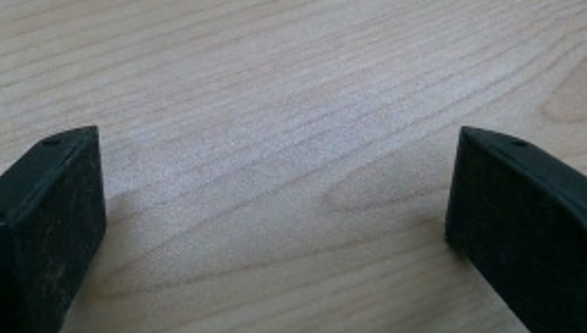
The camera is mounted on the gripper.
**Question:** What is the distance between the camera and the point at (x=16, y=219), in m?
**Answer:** Approximately 0.059 meters.

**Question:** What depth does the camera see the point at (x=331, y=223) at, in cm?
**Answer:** Its depth is about 11.0 centimeters.

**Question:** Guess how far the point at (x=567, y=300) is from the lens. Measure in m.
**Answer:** 0.072 meters from the camera.

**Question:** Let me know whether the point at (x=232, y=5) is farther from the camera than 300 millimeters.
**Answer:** no

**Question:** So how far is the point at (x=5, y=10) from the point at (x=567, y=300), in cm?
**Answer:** 14.1 centimeters or so.

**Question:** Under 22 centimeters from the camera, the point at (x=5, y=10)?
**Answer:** yes

